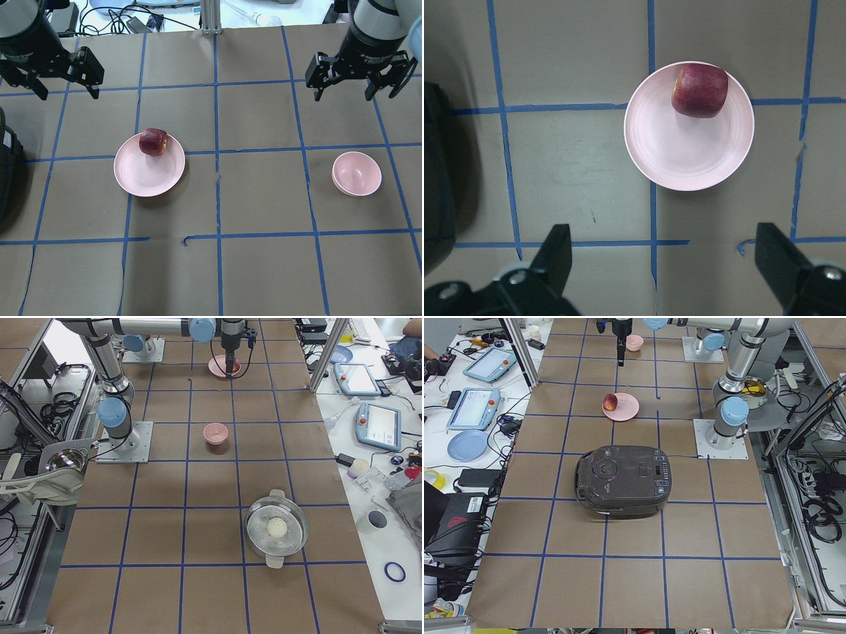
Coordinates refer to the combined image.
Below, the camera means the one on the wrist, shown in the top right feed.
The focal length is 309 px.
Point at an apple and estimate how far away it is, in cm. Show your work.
Pixel: (700, 90)
Edges: (693, 117), (706, 64)
Apparent span = √((706 - 693)² + (117 - 64)²) = 55 px
Physical span ≈ 7.2 cm
Depth = focal length · physical span / apparent span = 309 · 7.2 / 55 = 40.5 cm
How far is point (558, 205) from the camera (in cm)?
52.7
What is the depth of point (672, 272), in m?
0.551
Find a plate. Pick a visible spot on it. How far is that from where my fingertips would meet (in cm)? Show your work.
Where the fingertips would meet: pixel (662, 231), depth ≈ 15.9 cm
Plate: pixel (681, 151), depth ≈ 49.7 cm
Forward = object depth - fingertip depth = 49.7 - 15.9 = 33.8 cm
Right of the fingertips ≈ 5.5 cm
Down from the fingertips ≈ -4.7 cm
Total distance = √(forward² + right² + down²) = √(33.8² + 5.5² + (-4.7)²) = 34.6 cm
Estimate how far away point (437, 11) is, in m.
0.463
